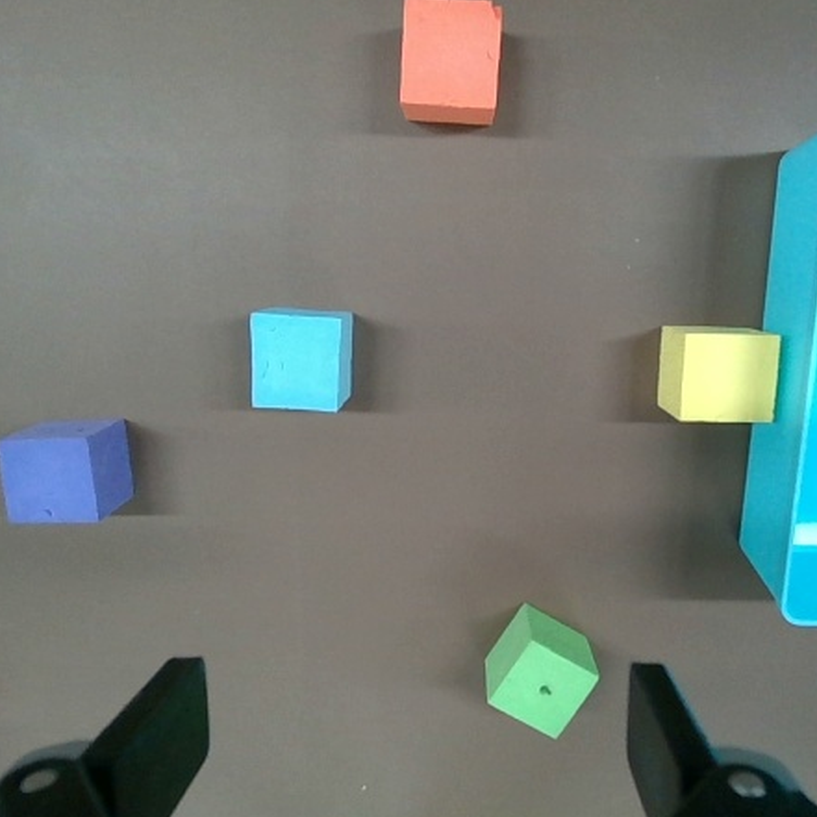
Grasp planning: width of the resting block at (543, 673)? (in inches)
3.2 in
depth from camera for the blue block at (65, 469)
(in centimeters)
48.7 cm
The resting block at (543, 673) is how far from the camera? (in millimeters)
522 mm
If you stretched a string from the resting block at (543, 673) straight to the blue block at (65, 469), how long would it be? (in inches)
14.4 in
